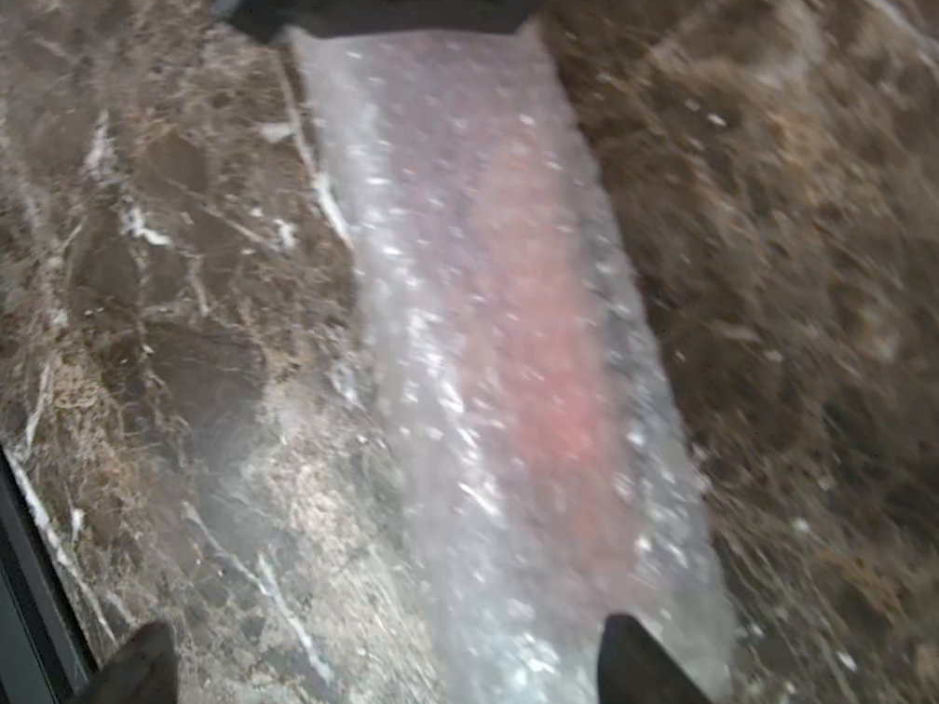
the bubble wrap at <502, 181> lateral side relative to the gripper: right
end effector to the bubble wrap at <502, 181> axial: 11 cm
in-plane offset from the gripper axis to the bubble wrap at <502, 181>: right: 3 cm / up: 4 cm
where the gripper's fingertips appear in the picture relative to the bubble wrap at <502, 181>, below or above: below
